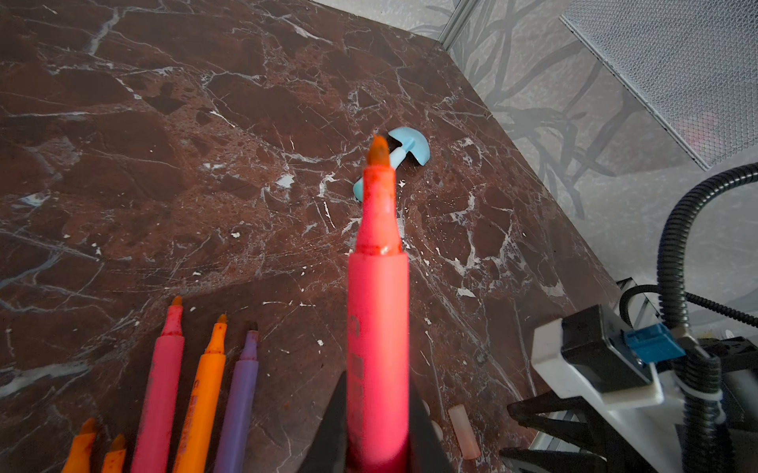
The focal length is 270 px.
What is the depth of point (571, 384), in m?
0.15
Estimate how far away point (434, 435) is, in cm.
6.5
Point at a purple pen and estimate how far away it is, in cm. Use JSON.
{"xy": [230, 455], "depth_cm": 15.9}
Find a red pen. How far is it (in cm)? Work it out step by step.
Location: (377, 263)
Endpoints: (347, 304), (408, 304)
Span in pixels = 408 − 347 = 61 px
Actual span ≈ 1.4 cm
Depth = focal length × actual span / span in pixels = 270 × 1.4 / 61 = 6.2 cm
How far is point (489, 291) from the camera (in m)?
0.35
